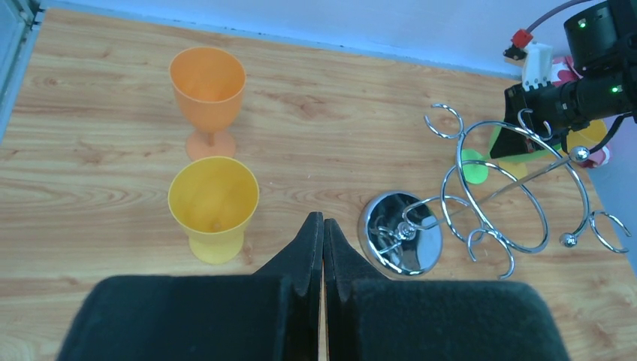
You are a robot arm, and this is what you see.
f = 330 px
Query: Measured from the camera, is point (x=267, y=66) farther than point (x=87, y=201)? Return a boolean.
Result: True
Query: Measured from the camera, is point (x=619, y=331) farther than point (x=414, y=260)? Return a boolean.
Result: True
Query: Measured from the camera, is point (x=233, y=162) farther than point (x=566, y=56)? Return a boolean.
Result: False
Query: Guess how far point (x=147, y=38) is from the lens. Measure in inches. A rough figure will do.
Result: Maybe 22 in.
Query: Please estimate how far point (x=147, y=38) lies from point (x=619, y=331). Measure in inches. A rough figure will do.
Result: roughly 39 in
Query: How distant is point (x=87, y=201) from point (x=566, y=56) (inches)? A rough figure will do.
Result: Roughly 41 in in a straight line.
